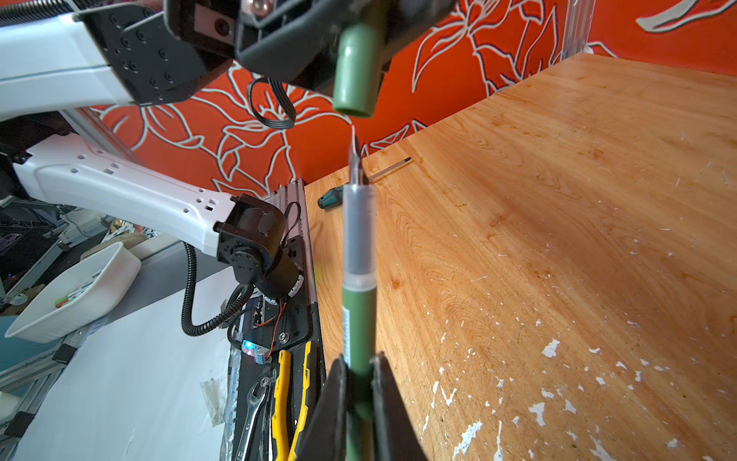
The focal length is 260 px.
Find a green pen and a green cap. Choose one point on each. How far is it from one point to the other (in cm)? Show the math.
Green pen: pixel (359, 311), depth: about 8.5 cm
Green cap: pixel (355, 76), depth: about 7.5 cm
Difference across the image: about 6.7 cm
Depth difference = 8.5 - 7.5 = 1.0 cm
Total distance = sqrt(difference across the image^2 + depth difference^2) = sqrt(6.7^2 + 1.0^2) = 6.8 cm
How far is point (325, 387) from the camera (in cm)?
7.9
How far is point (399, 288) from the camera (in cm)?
35.2
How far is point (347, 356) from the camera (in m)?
0.089
